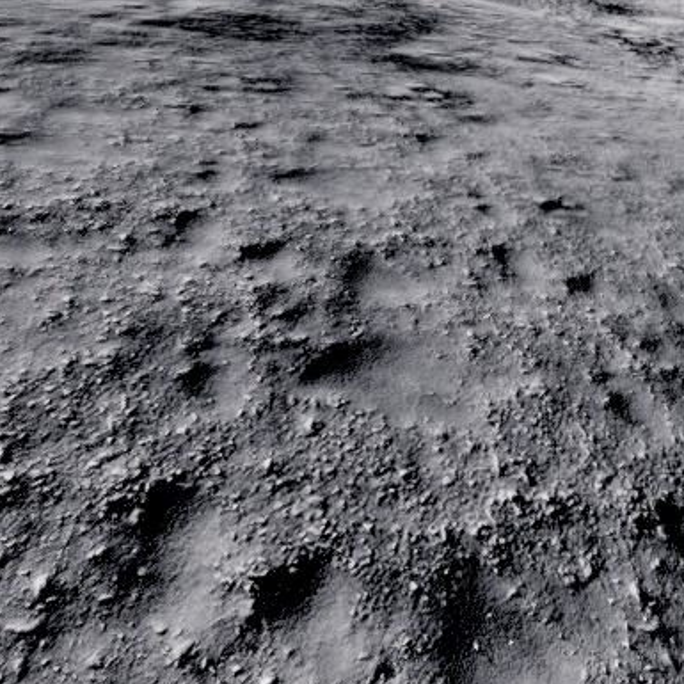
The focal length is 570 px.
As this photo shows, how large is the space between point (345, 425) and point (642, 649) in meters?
2.57

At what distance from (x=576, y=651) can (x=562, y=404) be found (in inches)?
97.3

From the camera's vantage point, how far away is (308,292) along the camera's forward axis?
245 inches

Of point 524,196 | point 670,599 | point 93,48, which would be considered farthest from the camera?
point 93,48

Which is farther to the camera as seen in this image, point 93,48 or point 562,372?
point 93,48

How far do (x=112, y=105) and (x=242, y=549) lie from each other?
27.3 feet

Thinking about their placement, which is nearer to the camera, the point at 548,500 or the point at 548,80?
the point at 548,500

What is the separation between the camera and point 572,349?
652 centimetres

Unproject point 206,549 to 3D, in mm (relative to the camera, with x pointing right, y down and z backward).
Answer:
(-917, 1401, -3633)

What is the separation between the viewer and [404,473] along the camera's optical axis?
4.57 m

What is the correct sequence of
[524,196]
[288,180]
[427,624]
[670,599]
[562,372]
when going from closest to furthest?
[427,624] < [670,599] < [562,372] < [288,180] < [524,196]

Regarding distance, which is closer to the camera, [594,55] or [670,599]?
[670,599]

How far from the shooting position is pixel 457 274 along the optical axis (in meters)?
7.26

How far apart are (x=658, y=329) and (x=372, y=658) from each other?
5.64 m

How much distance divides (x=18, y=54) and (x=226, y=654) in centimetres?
1161

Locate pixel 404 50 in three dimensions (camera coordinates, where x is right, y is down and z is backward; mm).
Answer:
(1620, -8185, -17289)

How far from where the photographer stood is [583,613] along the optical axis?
401cm

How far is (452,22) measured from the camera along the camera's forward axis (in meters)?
24.0

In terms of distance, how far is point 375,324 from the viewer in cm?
604

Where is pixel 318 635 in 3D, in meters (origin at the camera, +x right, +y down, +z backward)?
(-0.15, 1.83, -3.40)

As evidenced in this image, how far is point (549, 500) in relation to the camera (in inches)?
187

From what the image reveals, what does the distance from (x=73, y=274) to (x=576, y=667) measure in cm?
537

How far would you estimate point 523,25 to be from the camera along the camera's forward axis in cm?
2792
